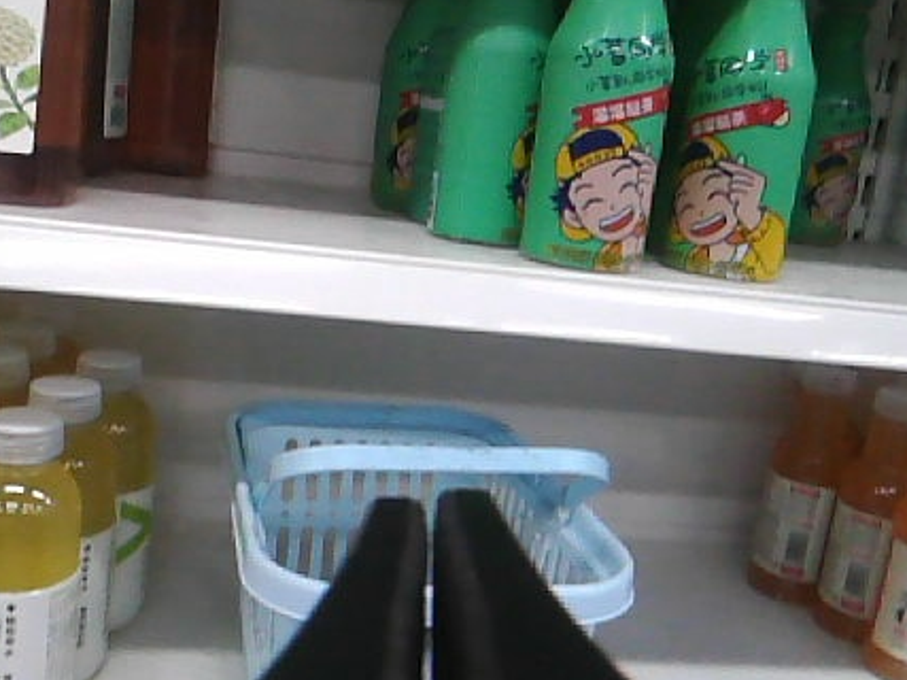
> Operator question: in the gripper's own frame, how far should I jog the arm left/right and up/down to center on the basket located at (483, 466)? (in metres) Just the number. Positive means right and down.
(0.034, 0.187)
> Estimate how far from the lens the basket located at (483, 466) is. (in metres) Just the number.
0.507
